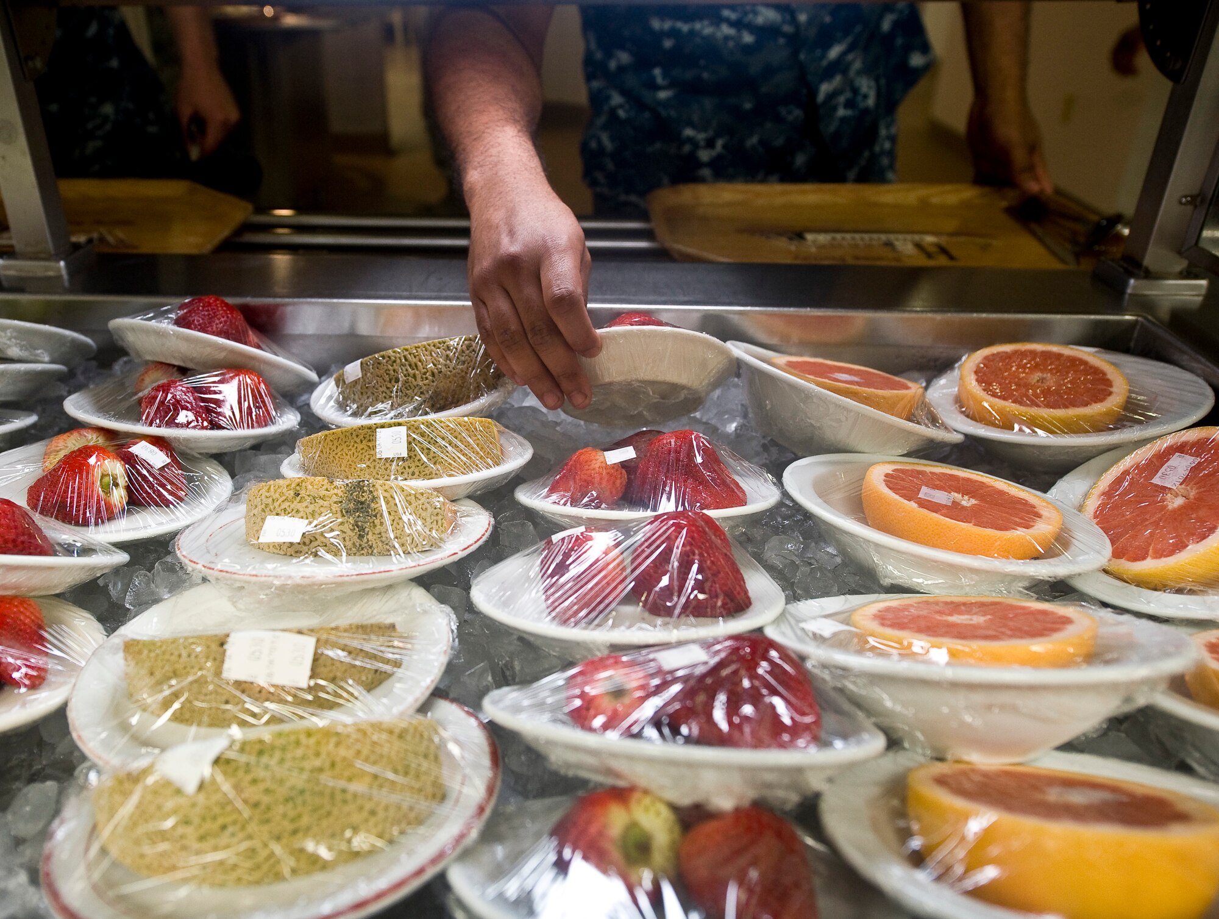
<question>Check whether the whole strawberry at column 684, row 475 measures more than 4 centimeters from side to side.
a) No
b) Yes</question>
<answer>b</answer>
<question>How long is it, the red strawberry at column 743, row 699?
a) 0.6 centimeters
b) 2.6 centimeters
c) 5.6 centimeters
d) 1.2 centimeters</question>
<answer>c</answer>
<question>Which is further into the scene, the grapefruit half at column 980, row 629 or the whole strawberry at column 684, row 475?
a) the grapefruit half
b) the whole strawberry</question>
<answer>b</answer>
<question>How long is the grapefruit half at column 980, row 629?
a) 9.3 centimeters
b) 19.3 centimeters</question>
<answer>a</answer>
<question>Estimate the actual length of the white plate at column 991, row 693.
a) 8.9 centimeters
b) 15.0 centimeters</question>
<answer>b</answer>
<question>In this picture, how far from the camera is the red strawberry at column 743, row 699?
a) 65.2 centimeters
b) 231.9 centimeters
c) 34.6 centimeters
d) 123.0 centimeters</question>
<answer>c</answer>
<question>Find the distance between the whole strawberry at column 684, row 475 and the grapefruit half at column 980, row 629.
a) 29.8 centimeters
b) 15.8 centimeters
c) 56.2 centimeters
d) 105.8 centimeters</question>
<answer>b</answer>
